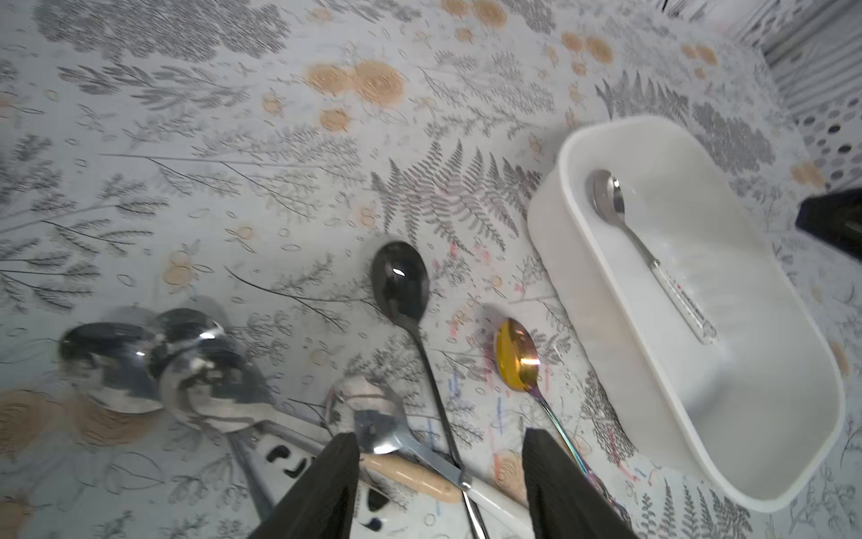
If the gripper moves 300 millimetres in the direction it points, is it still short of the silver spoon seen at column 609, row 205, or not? Nope
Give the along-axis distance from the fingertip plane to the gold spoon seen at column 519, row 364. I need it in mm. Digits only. 93
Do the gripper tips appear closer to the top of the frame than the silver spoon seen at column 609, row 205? Nope
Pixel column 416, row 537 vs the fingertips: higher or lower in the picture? Lower
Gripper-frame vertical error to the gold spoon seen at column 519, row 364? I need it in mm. 56 down
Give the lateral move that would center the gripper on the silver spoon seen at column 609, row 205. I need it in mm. 155 to the right
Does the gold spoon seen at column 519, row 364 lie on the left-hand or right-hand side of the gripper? right
